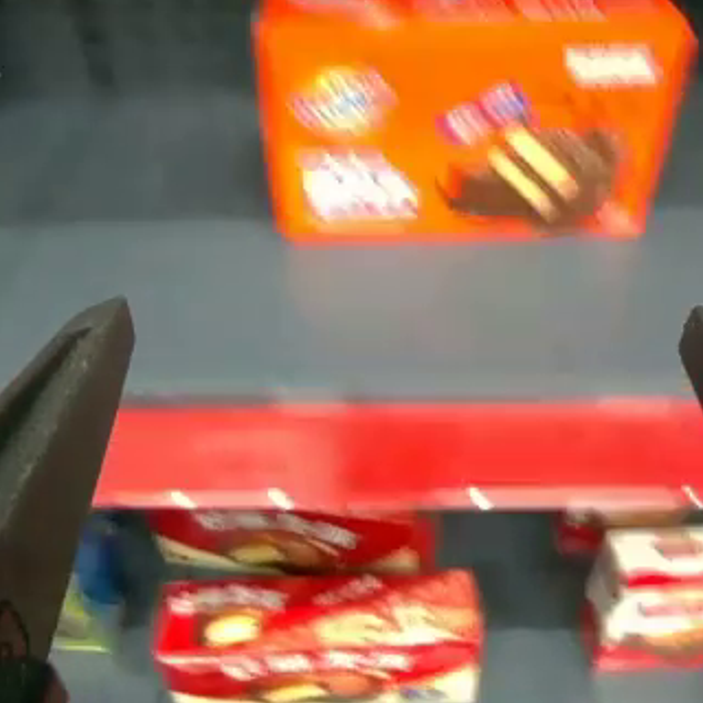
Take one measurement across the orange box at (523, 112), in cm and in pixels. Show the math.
Physical size ≈ 18.2 cm
Edge pixels: (263, 115), (676, 111)
Size in pixels = √((676 - 263)² + (115 - 111)²) = 413 px
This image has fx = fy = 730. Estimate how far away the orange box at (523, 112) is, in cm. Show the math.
Depth = focal length · physical size / size in pixels = 730 · 18.2 / 413 = 32.2 cm
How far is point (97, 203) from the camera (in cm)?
38.9
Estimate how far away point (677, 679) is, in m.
0.58
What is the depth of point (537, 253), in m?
0.35
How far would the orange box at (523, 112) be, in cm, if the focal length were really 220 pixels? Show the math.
Depth = focal length · physical size / size in pixels = 220 · 18.2 / 413 = 9.7 cm
